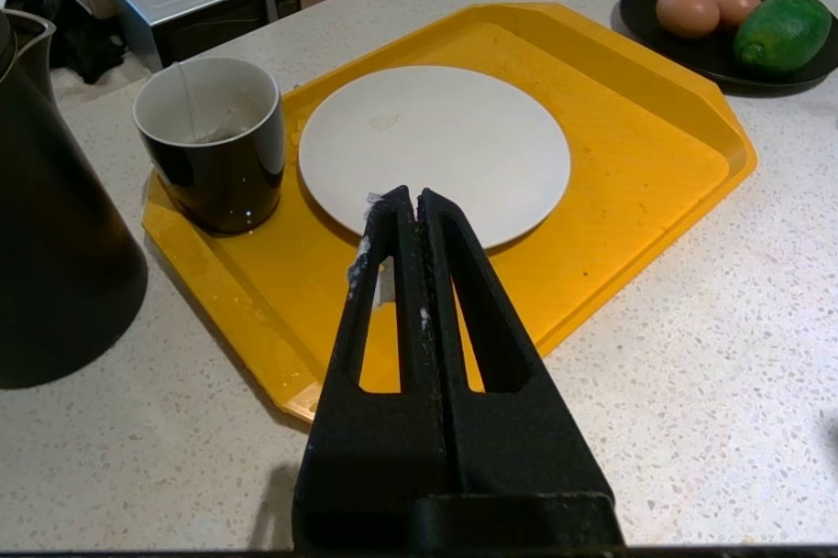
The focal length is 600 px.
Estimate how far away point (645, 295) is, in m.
0.392
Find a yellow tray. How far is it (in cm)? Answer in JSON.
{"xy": [662, 151], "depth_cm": 48.3}
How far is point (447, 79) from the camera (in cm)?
51.8
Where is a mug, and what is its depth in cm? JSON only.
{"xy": [209, 119], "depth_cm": 42.4}
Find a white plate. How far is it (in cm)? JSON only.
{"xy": [425, 125], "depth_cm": 49.0}
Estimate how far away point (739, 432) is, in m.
0.329
